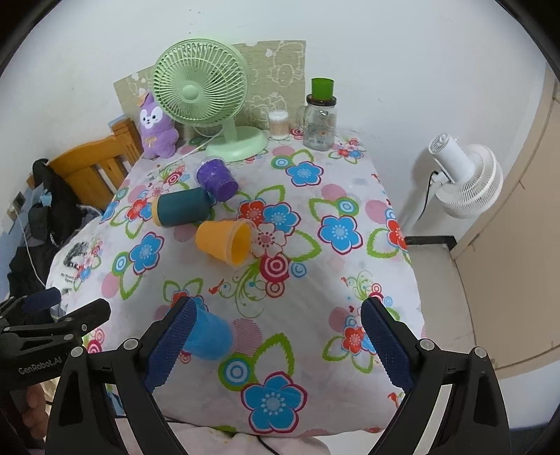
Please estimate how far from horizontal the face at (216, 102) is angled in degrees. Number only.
74
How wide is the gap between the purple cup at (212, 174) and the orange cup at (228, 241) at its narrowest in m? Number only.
0.085
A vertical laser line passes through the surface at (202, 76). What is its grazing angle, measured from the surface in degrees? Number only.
10
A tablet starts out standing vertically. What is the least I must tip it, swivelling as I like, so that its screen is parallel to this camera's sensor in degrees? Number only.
52
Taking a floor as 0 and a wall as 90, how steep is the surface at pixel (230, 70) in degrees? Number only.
86
